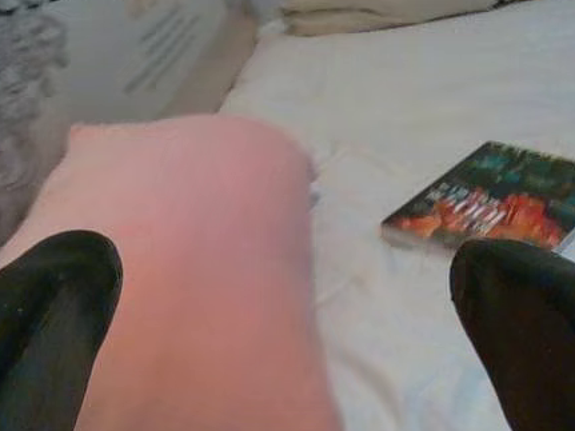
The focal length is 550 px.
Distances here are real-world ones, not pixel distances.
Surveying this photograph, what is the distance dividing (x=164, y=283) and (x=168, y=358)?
0.145 ft

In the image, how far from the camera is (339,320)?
458 mm

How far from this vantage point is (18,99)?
48.9cm

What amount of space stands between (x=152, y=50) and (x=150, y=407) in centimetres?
66.7

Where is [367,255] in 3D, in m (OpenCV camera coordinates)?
(0.075, 0.037, 0.526)

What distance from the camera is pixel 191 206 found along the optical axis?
369mm

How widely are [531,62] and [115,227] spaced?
796mm

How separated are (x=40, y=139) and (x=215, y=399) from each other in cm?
35.0

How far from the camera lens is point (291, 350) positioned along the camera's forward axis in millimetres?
318

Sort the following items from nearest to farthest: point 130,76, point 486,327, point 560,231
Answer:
point 486,327
point 560,231
point 130,76

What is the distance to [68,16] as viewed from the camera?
23.76 inches

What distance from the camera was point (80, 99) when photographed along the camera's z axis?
23.48 inches

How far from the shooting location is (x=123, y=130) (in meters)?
0.515

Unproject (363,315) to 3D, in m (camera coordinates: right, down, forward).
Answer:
(0.062, 0.082, 0.459)

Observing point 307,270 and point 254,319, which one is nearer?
point 254,319

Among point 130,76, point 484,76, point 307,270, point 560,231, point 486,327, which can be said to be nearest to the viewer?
point 486,327

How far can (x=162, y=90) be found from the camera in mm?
826

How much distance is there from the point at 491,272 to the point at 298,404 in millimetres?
226

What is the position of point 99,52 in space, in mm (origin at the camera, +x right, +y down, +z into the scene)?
(-233, -202, 659)

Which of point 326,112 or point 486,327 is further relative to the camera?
point 326,112

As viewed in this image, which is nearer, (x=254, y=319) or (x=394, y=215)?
(x=254, y=319)

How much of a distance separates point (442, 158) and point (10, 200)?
0.481 metres

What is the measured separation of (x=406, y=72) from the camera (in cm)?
94.6
